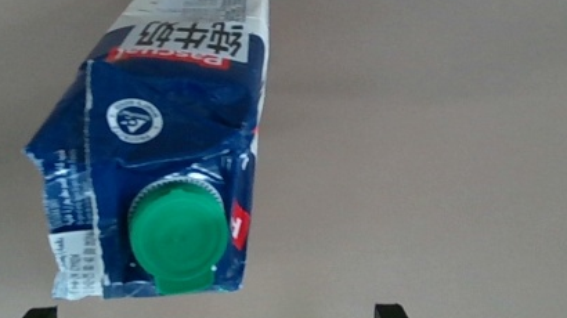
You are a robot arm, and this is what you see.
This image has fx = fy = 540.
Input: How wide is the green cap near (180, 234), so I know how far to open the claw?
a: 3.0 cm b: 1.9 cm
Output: a
